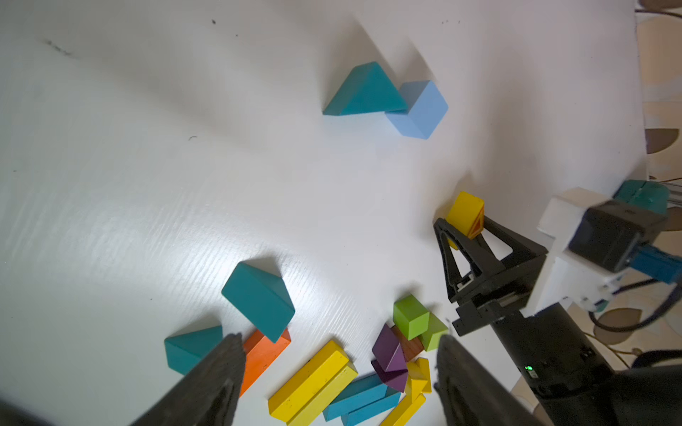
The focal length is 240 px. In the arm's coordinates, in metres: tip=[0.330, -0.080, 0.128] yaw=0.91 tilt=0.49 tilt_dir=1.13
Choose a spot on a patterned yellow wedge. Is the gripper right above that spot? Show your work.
Patterned yellow wedge: pixel (465, 213)
Spot straight below the gripper: (273, 230)
Offset right in the image ≈ 0.197 m
Offset up in the image ≈ -0.013 m, ignoring height (the point only appears above the landing spot because of the viewpoint)
Image right, in the arm's axes = (cos(yaw), sin(yaw)) = (cos(0.91), sin(0.91)) = (0.614, 0.790)
Image up, in the arm's axes = (-sin(yaw), cos(yaw)) = (-0.790, 0.614)
Move = offset right × image right + offset up × image up = 0.197 × (0.614, 0.790) + (-0.013) × (-0.790, 0.614) = (0.131, 0.148) m
Goal = tip + move = (0.330, -0.080) + (0.131, 0.148) = (0.461, 0.068) m
Length of the move = √(0.131² + 0.148²) = 0.198 m
Lined up (within 0.02 m)? 0.198 ≥ 0.02, so no
